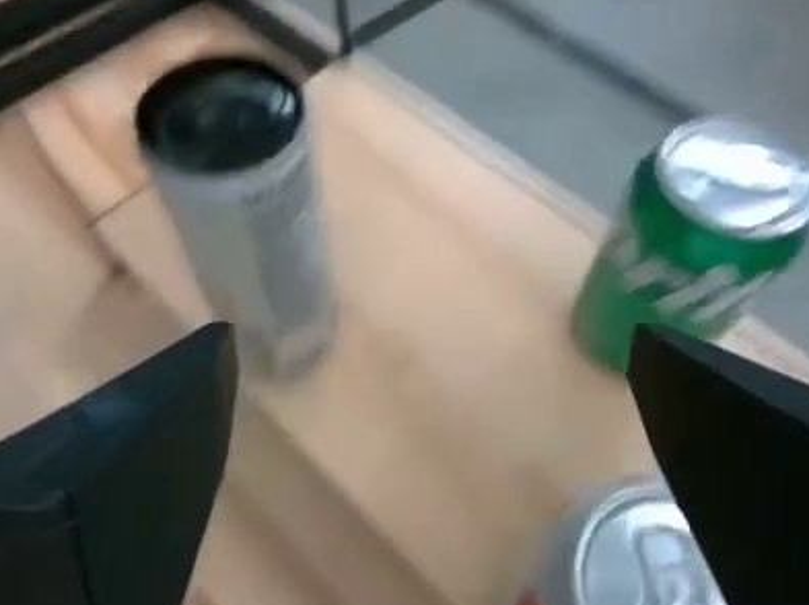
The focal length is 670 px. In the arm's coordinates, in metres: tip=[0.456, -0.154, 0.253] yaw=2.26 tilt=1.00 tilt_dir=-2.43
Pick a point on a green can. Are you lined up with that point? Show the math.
Green can: at (725, 194)
Spot straight below the gripper: (438, 587)
Gap right in the image ≈ 0.104 m
Gap up in the image ≈ 0.102 m
Image right, in the arm's axes = (cos(yaw), sin(yaw)) = (cos(2.26), sin(2.26)) = (-0.636, 0.772)
Image up, in the arm's axes = (-sin(yaw), cos(yaw)) = (-0.772, -0.636)
Move = gap right · image right + gap up · image up = 0.104 · (-0.636, 0.772) + 0.102 · (-0.772, -0.636) = (-0.145, 0.015) m
Target = tip + move = (0.456, -0.154) + (-0.145, 0.015) = (0.311, -0.139) m
Length of the move = √((-0.145)² + 0.015²) = 0.146 m
Lined up (within 0.02 m)? 0.146 ≥ 0.02, so no
